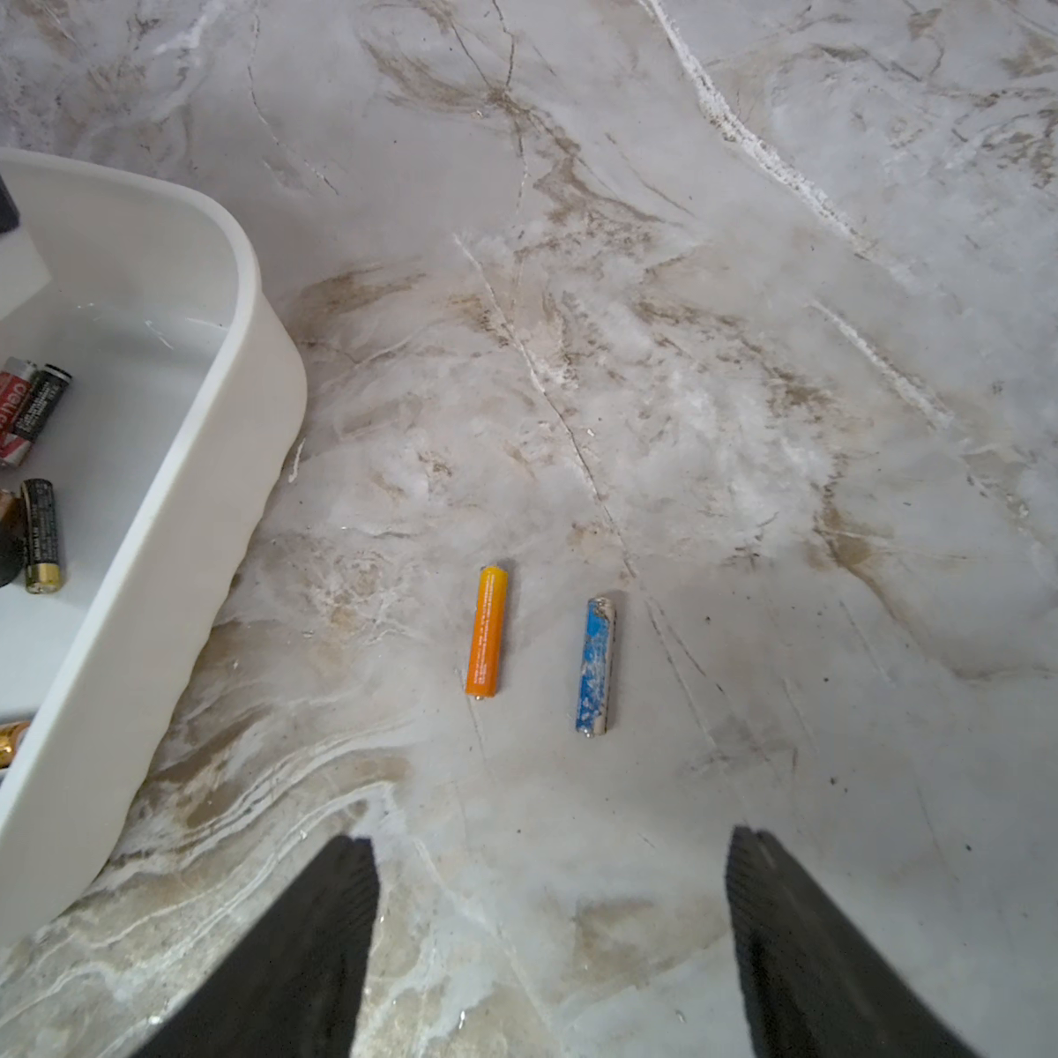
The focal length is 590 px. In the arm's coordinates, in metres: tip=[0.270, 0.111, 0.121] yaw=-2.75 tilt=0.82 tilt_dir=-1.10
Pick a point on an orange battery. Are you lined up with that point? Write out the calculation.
Orange battery: at (488, 631)
Spot straight below the gripper: (584, 811)
Error right in the picture ≈ -0.033 m
Error up in the picture ≈ 0.055 m
Picture right, in the arm's axes = (cos(yaw), sin(yaw)) = (cos(-2.75), sin(-2.75)) = (-0.924, -0.382)
Picture up, in the arm's axes = (-sin(yaw), cos(yaw)) = (0.382, -0.924)
Move = error right × picture right + error up × picture up = -0.033 × (-0.924, -0.382) + 0.055 × (0.382, -0.924) = (0.052, -0.038) m
Goal = tip + move = (0.270, 0.111) + (0.052, -0.038) = (0.322, 0.073) m
Length of the move = √(0.052² + (-0.038)²) = 0.064 m
Lined up (within 0.02 m)? 0.064 ≥ 0.02, so no
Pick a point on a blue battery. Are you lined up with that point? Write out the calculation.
Blue battery: at (598, 664)
Spot straight below the gripper: (584, 811)
Error right in the picture ≈ 0.006 m
Error up in the picture ≈ 0.043 m
Picture right, in the arm's axes = (cos(yaw), sin(yaw)) = (cos(-2.75), sin(-2.75)) = (-0.924, -0.382)
Picture up, in the arm's axes = (-sin(yaw), cos(yaw)) = (0.382, -0.924)
Move = error right × picture right + error up × picture up = 0.006 × (-0.924, -0.382) + 0.043 × (0.382, -0.924) = (0.011, -0.042) m
Goal = tip + move = (0.270, 0.111) + (0.011, -0.042) = (0.281, 0.069) m
Length of the move = √(0.011² + (-0.042)²) = 0.043 m
Lined up (within 0.02 m)? 0.043 ≥ 0.02, so no
